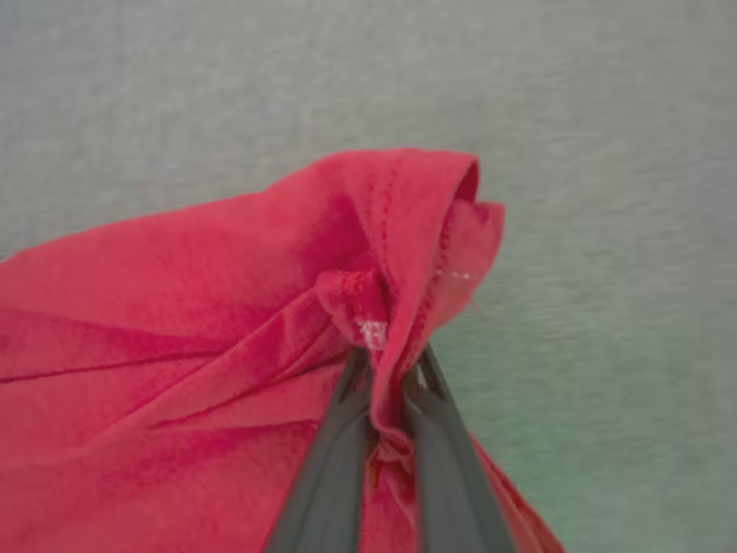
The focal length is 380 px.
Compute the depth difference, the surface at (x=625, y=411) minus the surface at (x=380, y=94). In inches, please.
-1.1
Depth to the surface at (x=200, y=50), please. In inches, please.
6.6
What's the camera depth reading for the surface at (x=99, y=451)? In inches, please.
5.4
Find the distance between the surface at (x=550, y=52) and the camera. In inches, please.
6.3
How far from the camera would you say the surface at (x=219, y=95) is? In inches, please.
6.4
